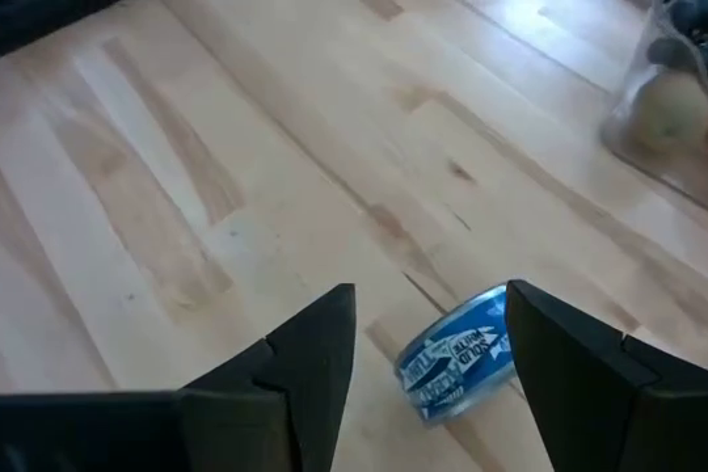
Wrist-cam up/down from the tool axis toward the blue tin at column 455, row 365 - Down.
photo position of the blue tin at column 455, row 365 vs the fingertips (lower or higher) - Lower.
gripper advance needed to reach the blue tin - 0.05 m.
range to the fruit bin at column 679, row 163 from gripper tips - 0.28 m.
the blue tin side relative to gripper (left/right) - Right.
